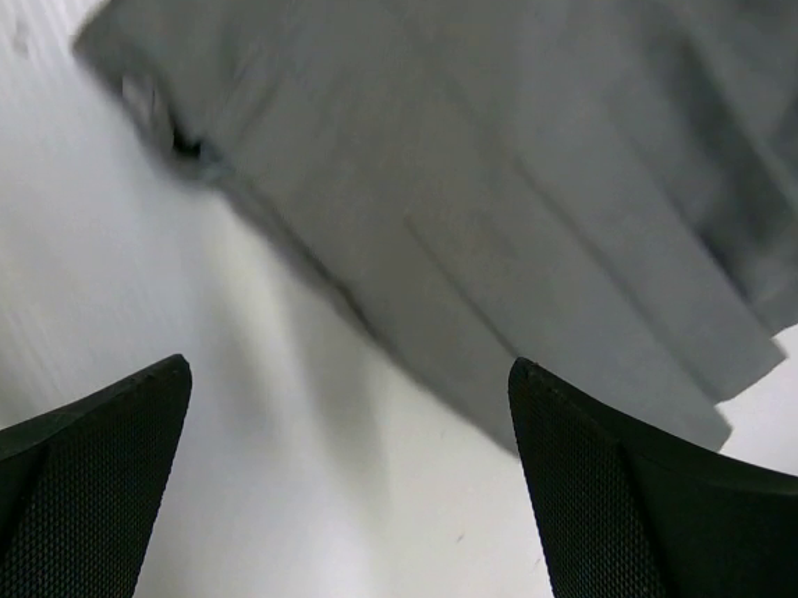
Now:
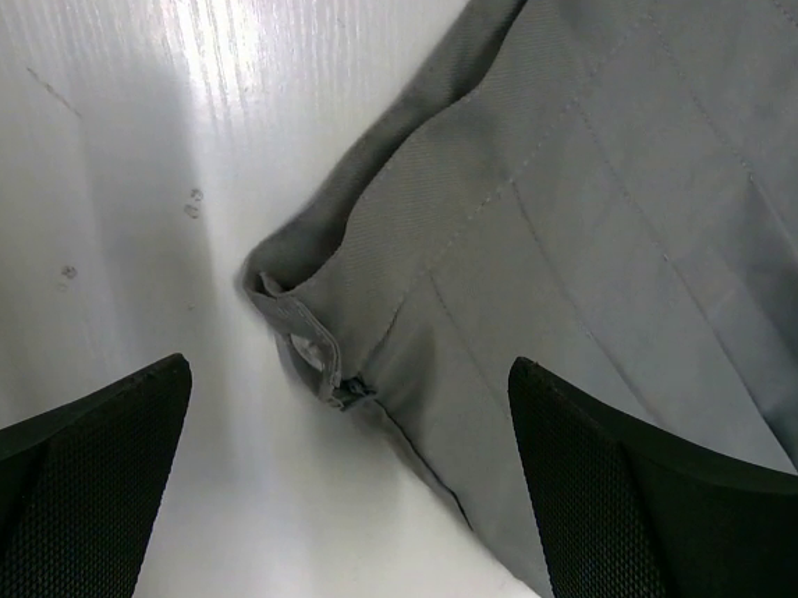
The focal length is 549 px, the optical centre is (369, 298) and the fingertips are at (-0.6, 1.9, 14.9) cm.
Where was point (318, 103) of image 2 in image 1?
out of view
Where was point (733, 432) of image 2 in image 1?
[654, 243]
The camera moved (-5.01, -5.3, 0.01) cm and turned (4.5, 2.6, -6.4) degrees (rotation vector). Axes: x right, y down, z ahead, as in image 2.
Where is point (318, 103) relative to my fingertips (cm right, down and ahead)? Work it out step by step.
Match in image 1: out of view, so can't triangulate
Estimated depth ≈ 16.5 cm
Right of the camera = (x − centre x) × depth ÷ focal length = (318 − 369) × 16.5 ÷ 549 = -1.5 cm
Down from the camera = (y − centre y) × depth ÷ focal length = (103 − 298) × 16.5 ÷ 549 = -5.9 cm
From the fingertips = (right, down, depth) − fingertips = (-1.5, -5.9, 16.5) − (-0.6, 1.9, 14.9) = (-0.9, -7.8, 1.6) cm
Between the fingers? no
